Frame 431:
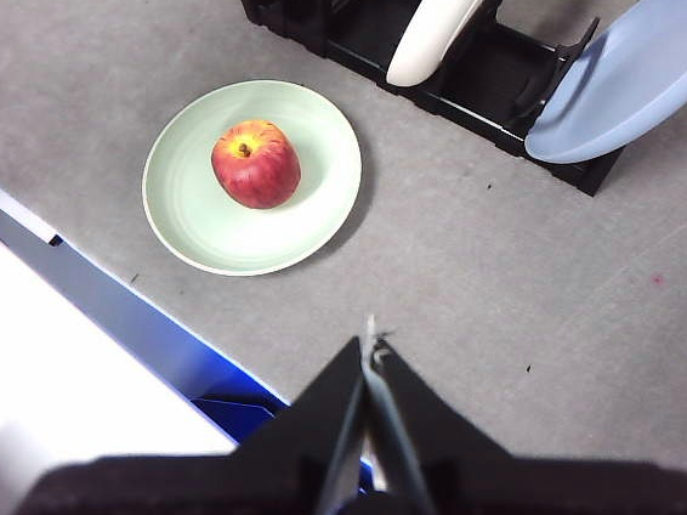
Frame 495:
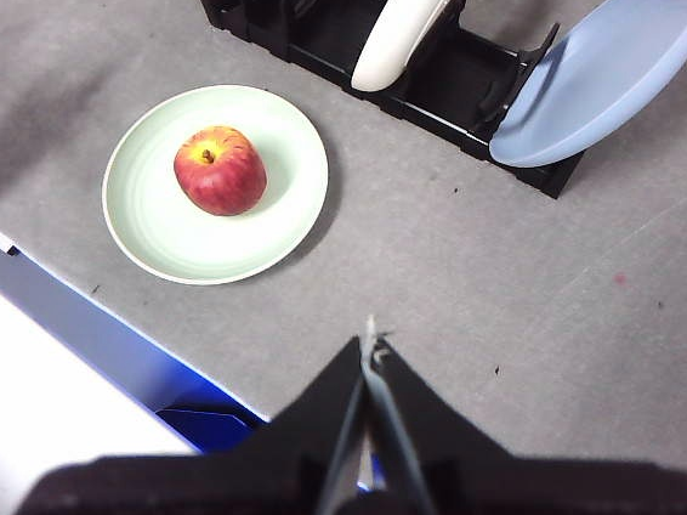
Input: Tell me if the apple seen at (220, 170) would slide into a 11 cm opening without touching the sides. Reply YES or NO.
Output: YES
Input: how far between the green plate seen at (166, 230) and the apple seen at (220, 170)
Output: About 9.0 cm.
